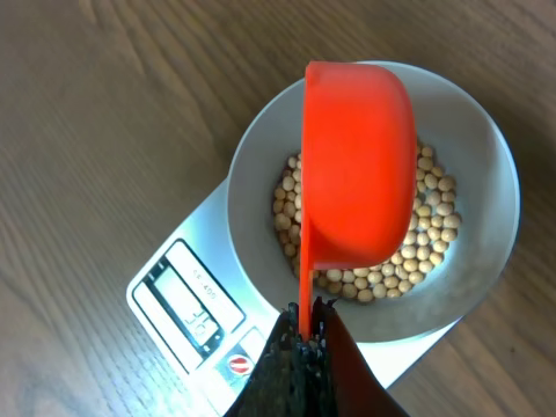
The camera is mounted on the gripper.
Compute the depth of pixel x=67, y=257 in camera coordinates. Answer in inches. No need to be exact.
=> About 11 inches
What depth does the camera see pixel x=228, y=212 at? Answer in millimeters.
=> About 168 millimeters
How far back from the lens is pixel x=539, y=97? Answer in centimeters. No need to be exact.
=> About 22 centimeters
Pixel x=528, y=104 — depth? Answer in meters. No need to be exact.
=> About 0.22 meters
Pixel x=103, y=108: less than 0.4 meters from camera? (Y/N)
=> Y
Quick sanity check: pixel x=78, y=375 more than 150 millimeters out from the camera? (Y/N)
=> Y
